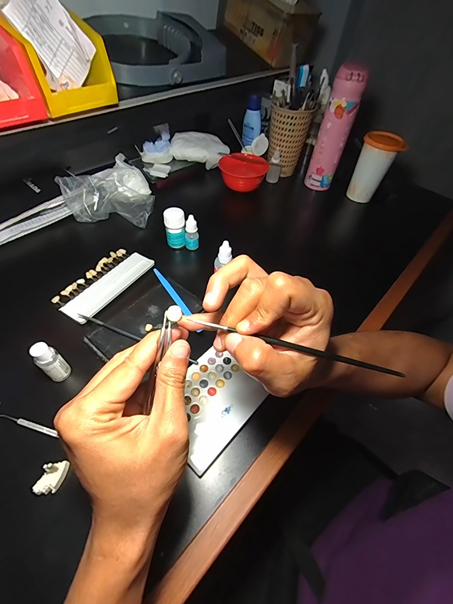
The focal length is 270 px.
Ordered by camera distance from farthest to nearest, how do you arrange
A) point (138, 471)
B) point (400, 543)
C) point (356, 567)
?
point (356, 567), point (400, 543), point (138, 471)

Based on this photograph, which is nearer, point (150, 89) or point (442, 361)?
point (442, 361)

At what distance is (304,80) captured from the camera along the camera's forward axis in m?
0.48

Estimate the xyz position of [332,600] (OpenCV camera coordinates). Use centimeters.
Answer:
(12.8, 36.3, 33.3)

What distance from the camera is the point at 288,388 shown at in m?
0.19

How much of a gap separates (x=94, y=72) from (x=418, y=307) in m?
1.51

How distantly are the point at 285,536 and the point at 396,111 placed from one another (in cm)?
111.6

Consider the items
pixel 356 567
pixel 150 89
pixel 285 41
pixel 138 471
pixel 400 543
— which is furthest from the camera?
pixel 285 41

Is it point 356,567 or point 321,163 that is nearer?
point 356,567

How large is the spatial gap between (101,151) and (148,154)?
132 mm

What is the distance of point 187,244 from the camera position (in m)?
0.49

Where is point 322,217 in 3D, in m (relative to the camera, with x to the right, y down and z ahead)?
(0.268, -0.236, 0.762)

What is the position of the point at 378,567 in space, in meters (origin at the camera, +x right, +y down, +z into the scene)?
(0.171, 0.297, 0.308)

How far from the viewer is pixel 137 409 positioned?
22.0 centimetres

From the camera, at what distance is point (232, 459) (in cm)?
28.8

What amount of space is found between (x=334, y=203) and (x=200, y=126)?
41.5cm

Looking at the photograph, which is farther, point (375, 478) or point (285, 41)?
point (285, 41)

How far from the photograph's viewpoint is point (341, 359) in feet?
0.65

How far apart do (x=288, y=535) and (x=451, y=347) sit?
1.212 ft

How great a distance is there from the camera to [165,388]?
0.615 ft

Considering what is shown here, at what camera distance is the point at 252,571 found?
414 millimetres

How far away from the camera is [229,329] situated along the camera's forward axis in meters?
0.20

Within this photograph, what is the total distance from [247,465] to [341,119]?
61.2 cm
